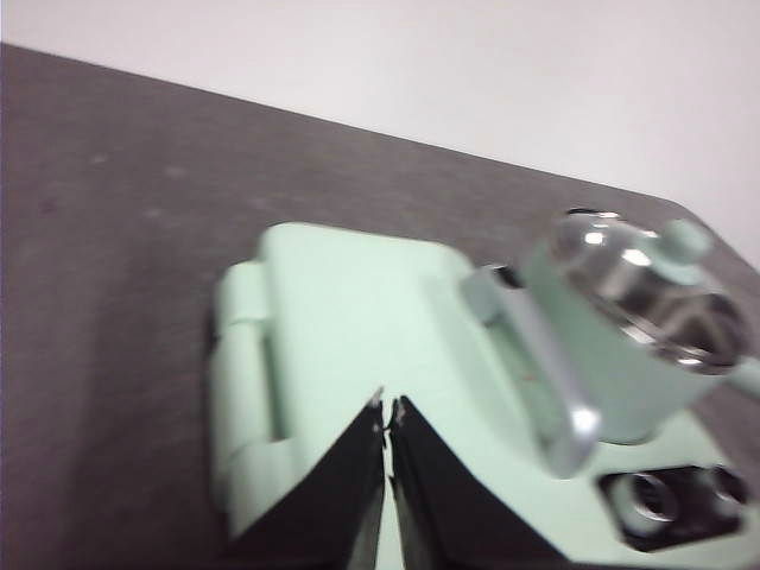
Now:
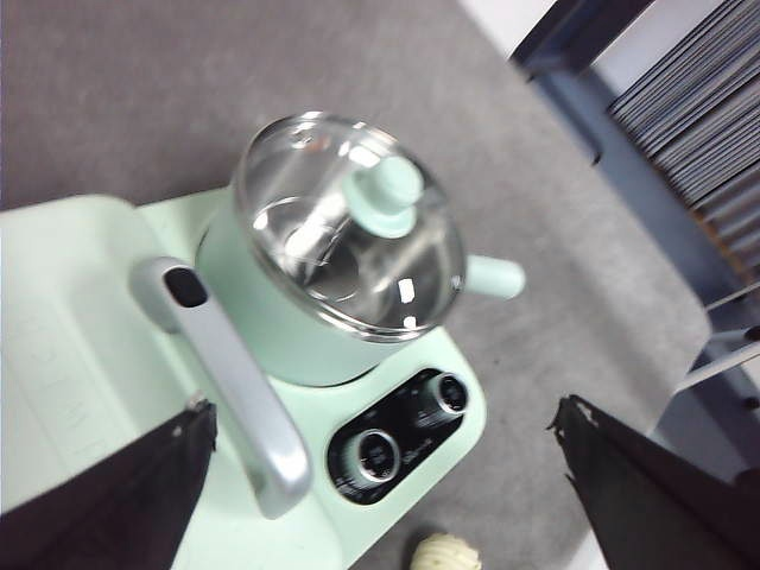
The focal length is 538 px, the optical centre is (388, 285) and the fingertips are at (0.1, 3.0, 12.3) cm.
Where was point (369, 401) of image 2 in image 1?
[643, 467]
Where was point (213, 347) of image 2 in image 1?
[527, 319]
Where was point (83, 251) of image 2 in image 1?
[431, 268]
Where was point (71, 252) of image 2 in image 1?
[422, 266]
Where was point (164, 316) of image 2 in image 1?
[486, 305]
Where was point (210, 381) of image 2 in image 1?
[520, 353]
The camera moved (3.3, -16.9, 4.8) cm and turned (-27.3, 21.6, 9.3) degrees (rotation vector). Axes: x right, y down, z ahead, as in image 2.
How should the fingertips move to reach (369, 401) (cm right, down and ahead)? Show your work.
In image 1: (643, 467)
Lens distortion: small
Corrected for the turn = (643, 467) rotated by (27.3, -21.6, -9.3) degrees = (420, 175)
Shift in y = 175 − 401 = -226 px
Pixels from centre = 175 − 285 = -110 px
Depth = (focal length × move down − pixels from centre × move ahead) ÷ shift = (538 × (-16.9) − (-110) × 4.8) ÷ (-226) = (-9092.2 − (-528)) ÷ (-226) = -8564.2 ÷ (-226) = 37.9 cm
Right of the camera = (x − centre x) × depth ÷ focal length = (369 − 388) × 37.9 ÷ 538 = -1.3 cm
Down from the camera = (y − centre y) × depth ÷ focal length = (401 − 285) × 37.9 ÷ 538 = 8.2 cm
From the fingertips = (right, down, depth) − fingertips = (-1.3, 8.2, 37.9) − (0.1, 3.0, 12.3) = (-1.4, 5.2, 25.6) cm
Would the fingertips close on that exact spot? no
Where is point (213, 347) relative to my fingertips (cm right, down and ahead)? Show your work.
In image 1: (527, 319)
Lens distortion: small
Corrected for the turn = (527, 319) rotated by (27.3, -21.6, -9.3) degrees = (302, 41)
Shift in y = 41 − 347 = -306 px
Pixels from centre = 41 − 285 = -244 px
Depth = (focal length × move down − pixels from centre × move ahead) ÷ shift = (538 × (-16.9) − (-244) × 4.8) ÷ (-306) = (-9092.2 − (-1171.2)) ÷ (-306) = -7921 ÷ (-306) = 25.9 cm
Right of the camera = (x − centre x) × depth ÷ focal length = (213 − 388) × 25.9 ÷ 538 = -8.4 cm
Down from the camera = (y − centre y) × depth ÷ focal length = (347 − 285) × 25.9 ÷ 538 = 3.0 cm
From the fingertips = (right, down, depth) − fingertips = (-8.4, 3.0, 25.9) − (0.1, 3.0, 12.3) = (-8.5, 0.0, 13.6) cm
Would the fingertips close on that exact spot? no
